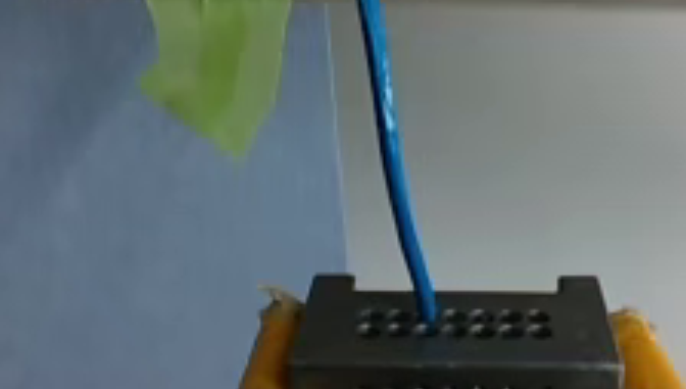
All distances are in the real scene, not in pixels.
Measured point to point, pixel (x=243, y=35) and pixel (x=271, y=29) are 1.4 cm apart.
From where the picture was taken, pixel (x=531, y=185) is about 84.2 cm away.
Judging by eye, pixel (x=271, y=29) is 47.1 cm from the camera.
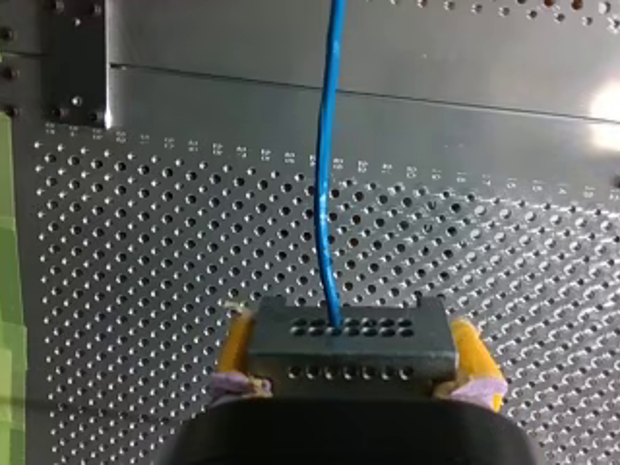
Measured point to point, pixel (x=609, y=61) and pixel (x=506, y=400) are 29.3 cm apart.
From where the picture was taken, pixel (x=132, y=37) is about 46.8 cm away.
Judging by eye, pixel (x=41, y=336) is 55.5 cm from the camera.
